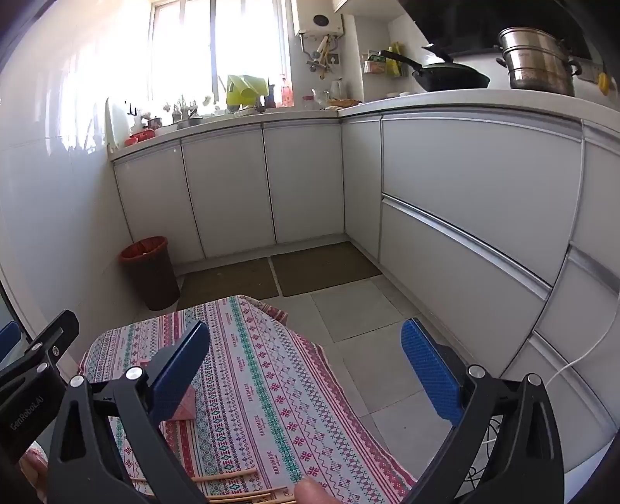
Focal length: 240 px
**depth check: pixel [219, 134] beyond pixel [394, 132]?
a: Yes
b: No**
a

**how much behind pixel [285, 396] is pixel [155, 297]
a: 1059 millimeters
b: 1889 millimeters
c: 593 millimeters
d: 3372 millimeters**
c

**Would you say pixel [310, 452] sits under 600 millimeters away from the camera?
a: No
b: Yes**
b

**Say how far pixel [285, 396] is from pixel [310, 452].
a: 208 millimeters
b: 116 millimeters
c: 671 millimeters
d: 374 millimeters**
b

